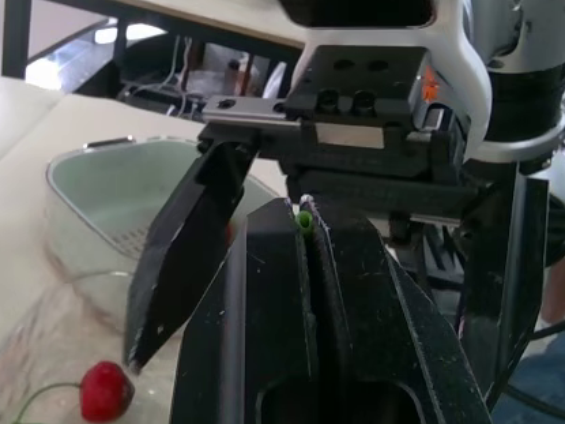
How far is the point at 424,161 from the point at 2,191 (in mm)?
427

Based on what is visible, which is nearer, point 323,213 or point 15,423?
point 323,213

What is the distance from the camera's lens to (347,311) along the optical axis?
6.5 cm

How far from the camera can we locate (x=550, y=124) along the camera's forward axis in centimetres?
24.8

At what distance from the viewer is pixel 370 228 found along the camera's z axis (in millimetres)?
79

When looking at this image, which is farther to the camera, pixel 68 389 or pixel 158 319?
pixel 68 389

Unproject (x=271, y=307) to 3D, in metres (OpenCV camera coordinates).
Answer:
(-0.001, 0.011, 0.064)

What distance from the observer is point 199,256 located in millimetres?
144

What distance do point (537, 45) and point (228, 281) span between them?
0.660 ft

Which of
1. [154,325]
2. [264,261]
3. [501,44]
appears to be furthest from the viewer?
[501,44]

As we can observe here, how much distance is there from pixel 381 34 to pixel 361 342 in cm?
10.9

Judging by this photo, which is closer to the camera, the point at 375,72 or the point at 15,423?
the point at 375,72

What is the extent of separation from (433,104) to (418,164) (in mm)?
17

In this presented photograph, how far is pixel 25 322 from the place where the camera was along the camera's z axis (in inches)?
12.71

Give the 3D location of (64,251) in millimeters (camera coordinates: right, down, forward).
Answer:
(-151, 28, 367)

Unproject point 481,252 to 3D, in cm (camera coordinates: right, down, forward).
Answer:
(4.9, 1.0, 13.7)

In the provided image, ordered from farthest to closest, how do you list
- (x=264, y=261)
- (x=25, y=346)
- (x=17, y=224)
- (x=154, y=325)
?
(x=17, y=224) → (x=25, y=346) → (x=154, y=325) → (x=264, y=261)

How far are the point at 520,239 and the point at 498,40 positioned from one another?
119 mm

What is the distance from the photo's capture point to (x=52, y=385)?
29.5 cm

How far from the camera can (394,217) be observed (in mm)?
159

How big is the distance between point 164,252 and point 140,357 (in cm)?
2.5

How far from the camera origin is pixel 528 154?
24.9 centimetres

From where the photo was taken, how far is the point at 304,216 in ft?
0.281
